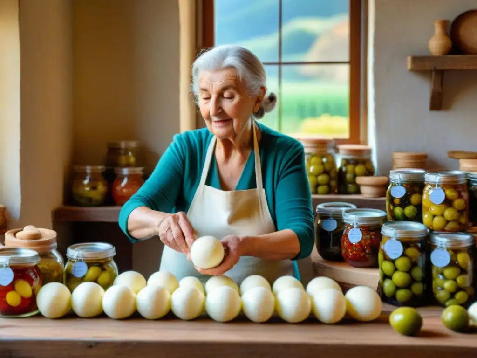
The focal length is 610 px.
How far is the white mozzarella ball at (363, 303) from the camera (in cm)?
145.2
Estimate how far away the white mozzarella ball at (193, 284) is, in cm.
155.7
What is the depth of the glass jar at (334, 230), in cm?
211.9
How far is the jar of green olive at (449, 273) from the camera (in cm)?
155.2
